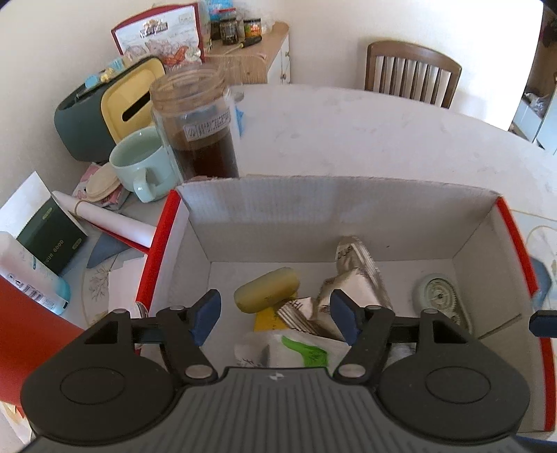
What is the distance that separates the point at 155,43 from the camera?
361 millimetres

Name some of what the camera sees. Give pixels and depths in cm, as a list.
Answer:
- white packet (299, 352): 14.0 cm

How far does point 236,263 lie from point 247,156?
18.0 centimetres

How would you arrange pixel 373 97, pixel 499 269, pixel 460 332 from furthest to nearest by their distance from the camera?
pixel 373 97, pixel 499 269, pixel 460 332

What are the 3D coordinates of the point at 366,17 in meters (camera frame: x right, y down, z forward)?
(0.379, -0.894, 0.767)

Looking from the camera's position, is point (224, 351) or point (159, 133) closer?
point (159, 133)

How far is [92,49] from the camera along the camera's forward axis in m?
0.354

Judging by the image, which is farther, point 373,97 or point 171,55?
point 373,97

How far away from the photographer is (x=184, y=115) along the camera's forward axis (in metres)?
0.160

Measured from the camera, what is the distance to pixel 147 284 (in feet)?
0.463

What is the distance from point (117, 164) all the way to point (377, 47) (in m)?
1.021

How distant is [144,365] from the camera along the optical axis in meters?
0.058

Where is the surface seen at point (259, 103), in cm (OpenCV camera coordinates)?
(-3.1, -25.4, 47.3)

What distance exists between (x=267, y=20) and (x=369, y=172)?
87.0cm

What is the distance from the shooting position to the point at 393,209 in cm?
19.7

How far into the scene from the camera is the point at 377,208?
0.650 ft

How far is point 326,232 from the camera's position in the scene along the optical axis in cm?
22.2

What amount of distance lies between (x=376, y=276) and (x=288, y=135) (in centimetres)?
28.0
